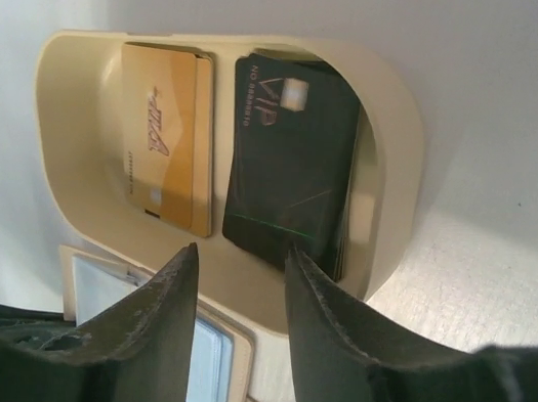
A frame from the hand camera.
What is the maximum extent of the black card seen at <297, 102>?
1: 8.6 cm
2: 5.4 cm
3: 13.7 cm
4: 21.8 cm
1

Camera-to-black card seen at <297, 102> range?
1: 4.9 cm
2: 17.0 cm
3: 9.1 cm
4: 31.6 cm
2

